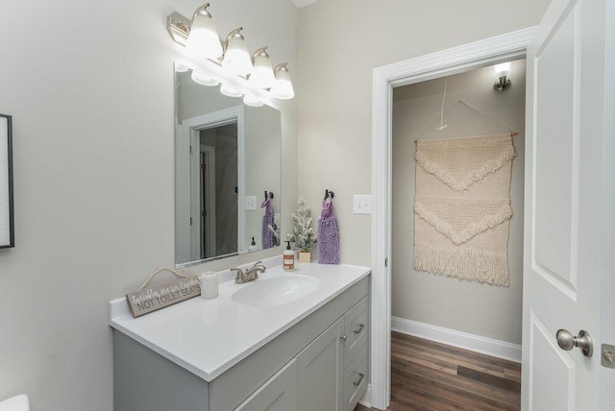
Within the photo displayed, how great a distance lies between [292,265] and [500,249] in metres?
1.68

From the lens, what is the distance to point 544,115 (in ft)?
3.43

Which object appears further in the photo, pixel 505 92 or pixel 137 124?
pixel 505 92

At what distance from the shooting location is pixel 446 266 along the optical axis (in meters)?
2.37

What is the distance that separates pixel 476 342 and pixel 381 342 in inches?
44.8

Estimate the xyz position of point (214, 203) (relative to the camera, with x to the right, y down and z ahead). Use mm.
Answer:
(-470, -12, 1403)

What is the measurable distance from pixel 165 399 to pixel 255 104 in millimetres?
1431

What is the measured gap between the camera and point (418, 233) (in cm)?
248

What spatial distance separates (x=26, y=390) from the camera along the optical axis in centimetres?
80

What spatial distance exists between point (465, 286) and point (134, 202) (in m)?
2.44

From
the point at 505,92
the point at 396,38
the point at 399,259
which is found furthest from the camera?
the point at 399,259

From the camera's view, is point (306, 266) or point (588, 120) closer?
point (588, 120)

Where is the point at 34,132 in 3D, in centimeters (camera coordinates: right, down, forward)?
(-82, -22, 83)

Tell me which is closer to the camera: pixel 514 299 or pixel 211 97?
pixel 211 97

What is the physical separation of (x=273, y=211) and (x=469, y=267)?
170 centimetres

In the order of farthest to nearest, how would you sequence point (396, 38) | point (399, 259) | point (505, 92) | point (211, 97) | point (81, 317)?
point (399, 259), point (505, 92), point (396, 38), point (211, 97), point (81, 317)

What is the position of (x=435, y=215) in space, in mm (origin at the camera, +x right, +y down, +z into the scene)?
(1110, 87, 2395)

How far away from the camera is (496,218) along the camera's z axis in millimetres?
2158

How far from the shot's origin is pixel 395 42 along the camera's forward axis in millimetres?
1622

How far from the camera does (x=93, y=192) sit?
953mm

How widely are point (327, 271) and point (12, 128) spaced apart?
142 cm

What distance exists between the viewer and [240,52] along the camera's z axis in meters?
1.34

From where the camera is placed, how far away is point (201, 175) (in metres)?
1.33
